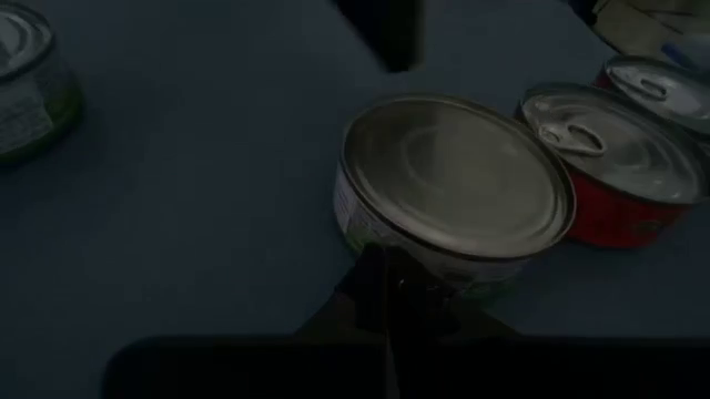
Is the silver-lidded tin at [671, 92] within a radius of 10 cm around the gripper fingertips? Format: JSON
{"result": false}
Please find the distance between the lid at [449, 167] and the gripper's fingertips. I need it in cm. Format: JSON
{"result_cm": 4.1}
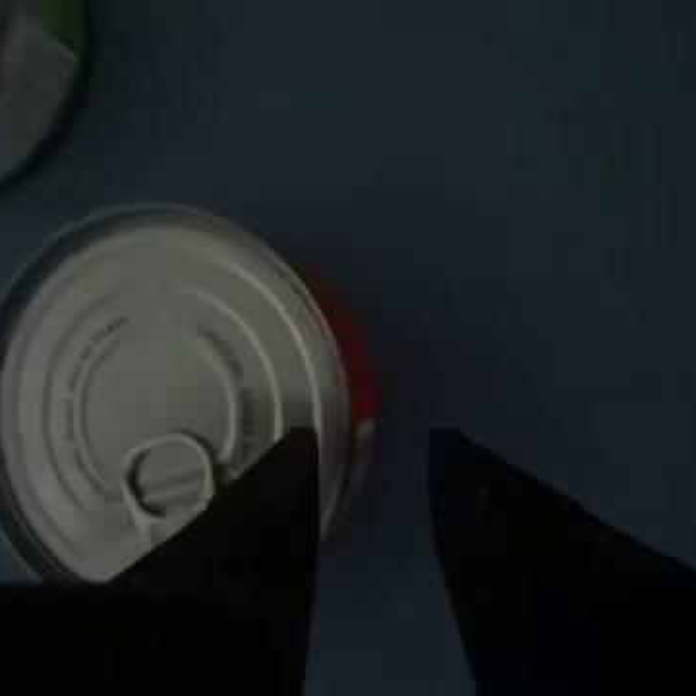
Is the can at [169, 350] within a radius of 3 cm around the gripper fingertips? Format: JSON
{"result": false}
